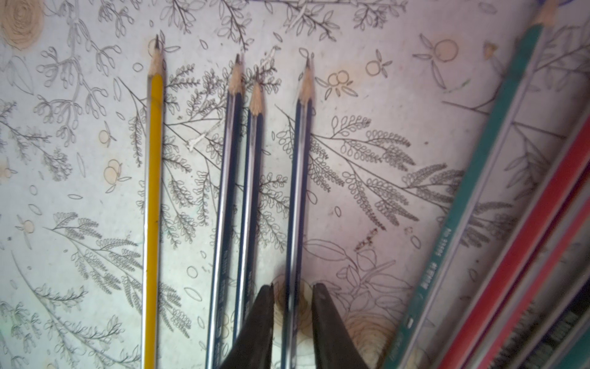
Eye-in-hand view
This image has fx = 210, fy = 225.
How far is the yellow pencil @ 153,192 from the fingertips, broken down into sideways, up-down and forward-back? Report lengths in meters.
The fingertips need to go 0.072 m left, 0.036 m up and 0.030 m forward.
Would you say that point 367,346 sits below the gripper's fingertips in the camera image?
Yes.
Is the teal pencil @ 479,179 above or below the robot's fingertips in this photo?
The teal pencil @ 479,179 appears above the robot's fingertips in the photo.
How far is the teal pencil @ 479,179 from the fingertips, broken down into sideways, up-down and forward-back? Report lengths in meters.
The fingertips need to go 0.070 m right, 0.054 m up and 0.008 m forward.
